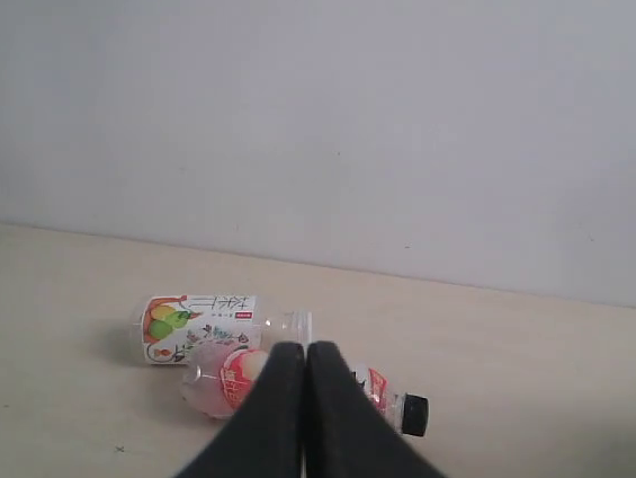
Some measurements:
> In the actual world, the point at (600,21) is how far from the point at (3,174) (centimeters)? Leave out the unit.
88.5
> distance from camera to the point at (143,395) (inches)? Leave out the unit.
20.9
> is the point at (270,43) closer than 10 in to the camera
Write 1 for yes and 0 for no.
0
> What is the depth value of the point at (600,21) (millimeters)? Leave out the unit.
550
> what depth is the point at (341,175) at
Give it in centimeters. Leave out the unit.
71.3
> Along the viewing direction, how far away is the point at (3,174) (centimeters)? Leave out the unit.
91.8
